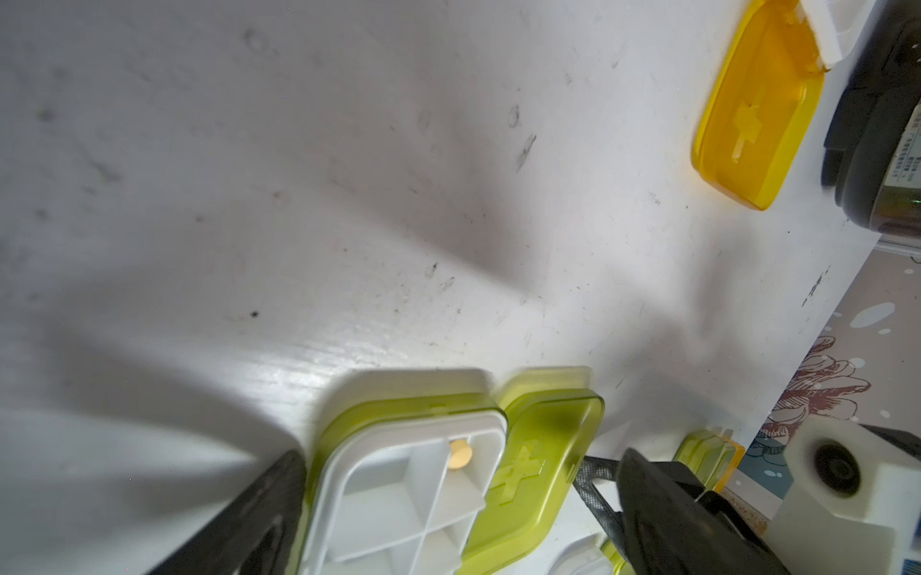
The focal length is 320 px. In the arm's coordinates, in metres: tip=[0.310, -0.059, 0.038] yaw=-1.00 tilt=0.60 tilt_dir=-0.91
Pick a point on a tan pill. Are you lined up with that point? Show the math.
Tan pill: at (461, 454)
Spot straight below the gripper: (441, 439)
Error right in the picture ≈ 0.010 m
Error up in the picture ≈ -0.017 m
Picture right, in the arm's axes = (cos(yaw), sin(yaw)) = (cos(-1.00), sin(-1.00)) = (0.540, -0.841)
Picture up, in the arm's axes = (-sin(yaw), cos(yaw)) = (0.841, 0.540)
Move = error right * picture right + error up * picture up = 0.010 * (0.540, -0.841) + (-0.017) * (0.841, 0.540) = (-0.009, -0.018) m
Target = tip + move = (0.310, -0.059) + (-0.009, -0.018) = (0.301, -0.077) m
Length of the move = sqrt((-0.009)^2 + (-0.018)^2) = 0.02012 m
Lined up (within 0.02 m)? 0.02012 >= 0.02, so no
